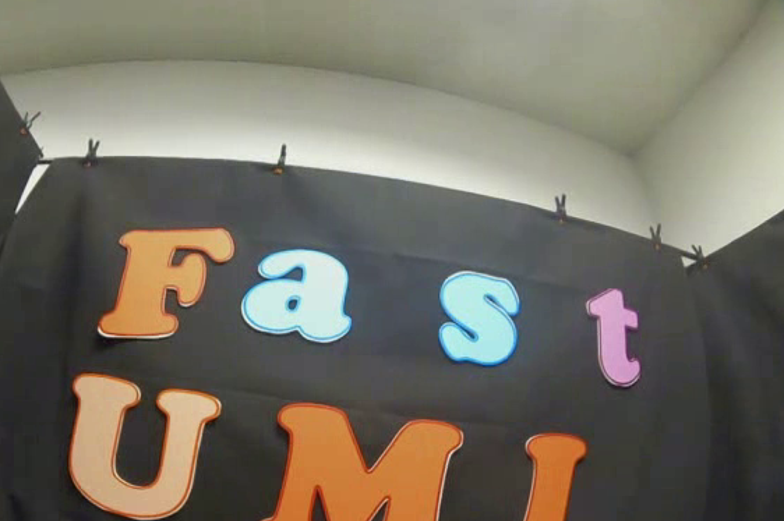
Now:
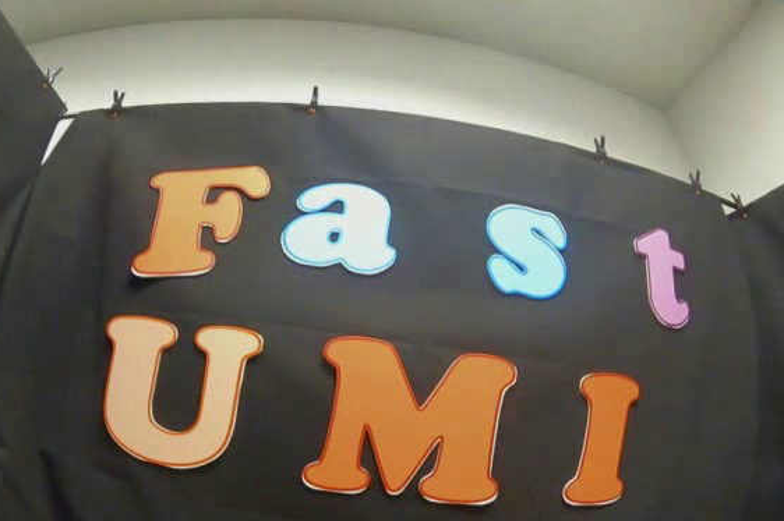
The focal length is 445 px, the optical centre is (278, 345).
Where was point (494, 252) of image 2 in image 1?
[446, 320]
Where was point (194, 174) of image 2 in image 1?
[162, 234]
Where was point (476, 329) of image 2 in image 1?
[425, 396]
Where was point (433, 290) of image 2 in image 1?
[385, 358]
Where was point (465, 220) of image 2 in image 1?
[420, 288]
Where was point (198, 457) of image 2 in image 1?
[159, 510]
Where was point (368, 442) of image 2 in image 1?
[319, 501]
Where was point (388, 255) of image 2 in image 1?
[343, 324]
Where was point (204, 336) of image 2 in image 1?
[165, 398]
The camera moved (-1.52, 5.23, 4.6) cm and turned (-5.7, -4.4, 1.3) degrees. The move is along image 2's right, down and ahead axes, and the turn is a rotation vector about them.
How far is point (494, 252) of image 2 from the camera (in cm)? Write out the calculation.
In image 1: (446, 320)
Lens distortion: too large to triangulate
Depth ≈ 78.2 cm
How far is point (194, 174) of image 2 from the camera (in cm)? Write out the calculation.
In image 1: (162, 234)
Lens distortion: too large to triangulate
Depth ≈ 93.5 cm
